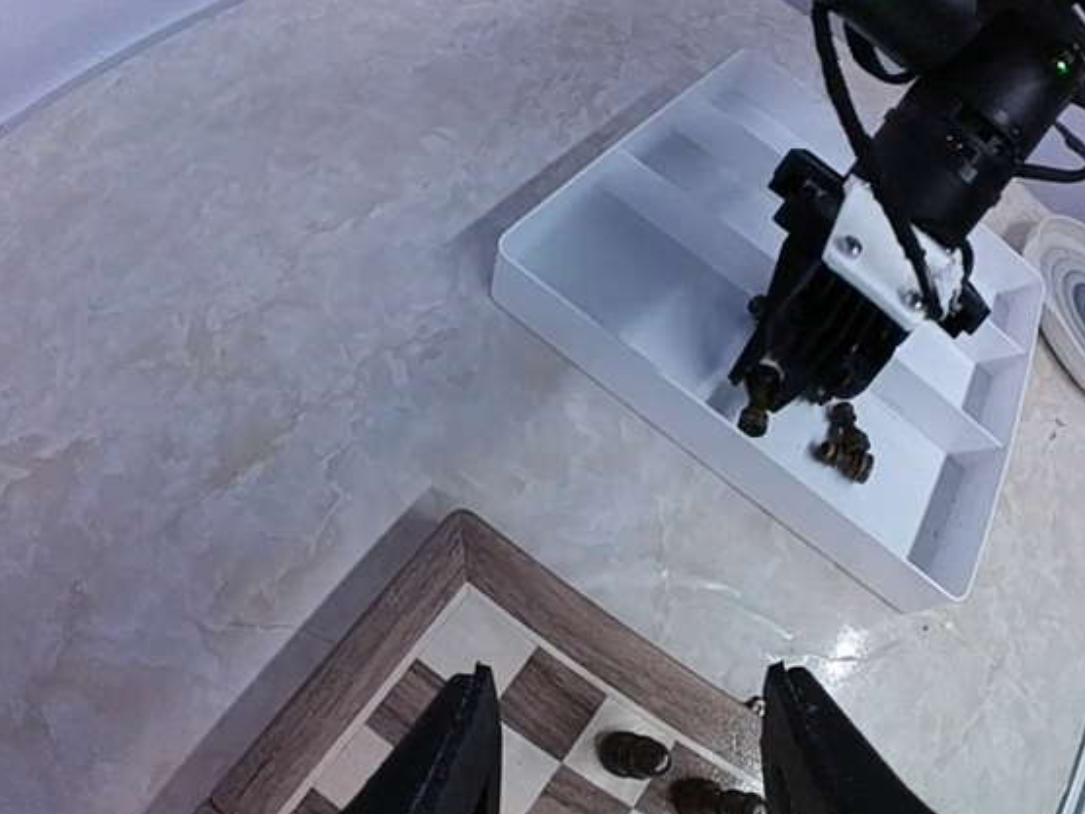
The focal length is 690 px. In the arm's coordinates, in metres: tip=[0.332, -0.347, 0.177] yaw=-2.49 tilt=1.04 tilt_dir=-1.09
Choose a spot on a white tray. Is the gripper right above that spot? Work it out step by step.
White tray: pixel (639, 266)
Going straight down, the gripper lands at: (511, 726)
Gap right in the picture: about 0.056 m
Gap up in the picture: about 0.222 m
Picture right, in the arm's axes = (cos(yaw), sin(yaw)) = (cos(-2.49), sin(-2.49)) = (-0.795, -0.606)
Picture up, in the arm's axes = (-sin(yaw), cos(yaw)) = (0.606, -0.795)
Move = gap right * picture right + gap up * picture up = 0.056 * (-0.795, -0.606) + 0.222 * (0.606, -0.795) = (0.090, -0.210) m
New position = tip + move = (0.332, -0.347) + (0.090, -0.210) = (0.422, -0.557) m
Distance to move = sqrt(0.090^2 + (-0.210)^2) = 0.228 m
Lined up (within 0.02 m)? 0.228 >= 0.02, so no
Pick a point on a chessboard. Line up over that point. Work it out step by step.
Chessboard: pixel (576, 680)
Going straight down, the gripper lands at: (511, 726)
Gap right in the picture: about 0.023 m
Gap up in the picture: about 0.018 m
Picture right, in the arm's axes = (cos(yaw), sin(yaw)) = (cos(-2.49), sin(-2.49)) = (-0.795, -0.606)
Picture up, in the arm's axes = (-sin(yaw), cos(yaw)) = (0.606, -0.795)
Move = gap right * picture right + gap up * picture up = 0.023 * (-0.795, -0.606) + 0.018 * (0.606, -0.795) = (-0.007, -0.028) m
New position = tip + move = (0.332, -0.347) + (-0.007, -0.028) = (0.325, -0.375) m
Distance to move = sqrt((-0.007)^2 + (-0.028)^2) = 0.029 m
Lined up before the move (within 0.02 m)? 0.029 >= 0.02, so no
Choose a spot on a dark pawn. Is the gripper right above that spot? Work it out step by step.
Dark pawn: pixel (703, 803)
Going straight down, the gripper lands at: (511, 726)
Gap right in the picture: about 0.063 m
Gap up in the picture: about -0.028 m
Picture right, in the arm's axes = (cos(yaw), sin(yaw)) = (cos(-2.49), sin(-2.49)) = (-0.795, -0.606)
Picture up, in the arm's axes = (-sin(yaw), cos(yaw)) = (0.606, -0.795)
Move = gap right * picture right + gap up * picture up = 0.063 * (-0.795, -0.606) + (-0.028) * (0.606, -0.795) = (-0.067, -0.016) m
New position = tip + move = (0.332, -0.347) + (-0.067, -0.016) = (0.265, -0.363) m
Distance to move = sqrt((-0.067)^2 + (-0.016)^2) = 0.069 m
Lined up (within 0.02 m)? 0.069 >= 0.02, so no
